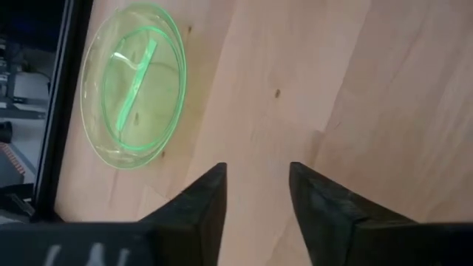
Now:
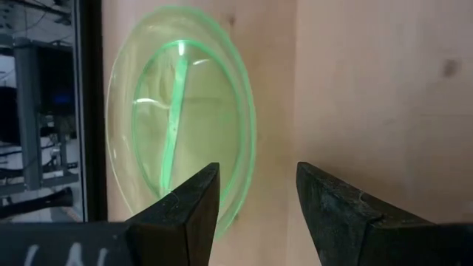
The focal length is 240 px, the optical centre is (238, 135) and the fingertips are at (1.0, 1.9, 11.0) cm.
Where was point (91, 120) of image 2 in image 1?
[68, 63]
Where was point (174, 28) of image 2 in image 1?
[150, 20]
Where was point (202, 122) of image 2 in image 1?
[157, 88]
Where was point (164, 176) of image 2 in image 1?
[120, 120]
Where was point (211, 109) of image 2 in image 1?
[164, 80]
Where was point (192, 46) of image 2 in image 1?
[160, 35]
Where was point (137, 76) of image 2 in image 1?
[117, 41]
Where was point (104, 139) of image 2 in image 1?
[77, 81]
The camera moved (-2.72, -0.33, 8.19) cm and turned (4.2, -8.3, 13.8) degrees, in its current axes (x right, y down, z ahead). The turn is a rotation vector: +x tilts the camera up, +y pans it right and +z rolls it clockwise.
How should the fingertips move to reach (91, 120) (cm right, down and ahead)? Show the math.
In image 1: (68, 63)
Lens distortion: small
Corrected for the turn = (68, 63) rotated by (-4.2, 8.3, -13.8) degrees = (108, 121)
Shift in x = 108 − 91 = 17 px
Pixels from centre = 108 − 238 = -130 px
Depth = (focal length × move right − pixels from centre × move ahead) ÷ shift = (240 × (-2.72) − (-130) × 8.19) ÷ 17 = (-652.8 − (-1064.7)) ÷ 17 = 411.9 ÷ 17 = 24.2 cm
Right of the camera ≈ -15.0 cm
Down from the camera ≈ -1.5 cm
From the fingertips = (right, down, depth) − fingertips = (-15.0, -1.5, 24.2) − (1.0, 1.9, 11.0) = (-16.0, -3.4, 13.2) cm
Between the fingers? no
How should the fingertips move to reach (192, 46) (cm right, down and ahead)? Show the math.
In image 1: (160, 35)
Lens distortion: small
Corrected for the turn = (160, 35) rotated by (-4.2, 8.3, -13.8) degrees = (180, 74)
Shift in y = 74 − 46 = 28 px
Pixels from centre = 74 − 135 = -61 px
Depth = (focal length × move down − pixels from centre × move ahead) ÷ shift = (240 × (-0.33) − (-61) × 8.19) ÷ 28 = (-79.2 − (-499.59)) ÷ 28 = 420.39 ÷ 28 = 15.0 cm
Right of the camera = (x − centre x) × depth ÷ focal length = (192 − 238) × 15.0 ÷ 240 = -2.9 cm
Down from the camera = (y − centre y) × depth ÷ focal length = (46 − 135) × 15.0 ÷ 240 = -5.6 cm
From the fingertips = (right, down, depth) − fingertips = (-2.9, -5.6, 15.0) − (1.0, 1.9, 11.0) = (-3.9, -7.5, 4.0) cm
Between the fingers? no
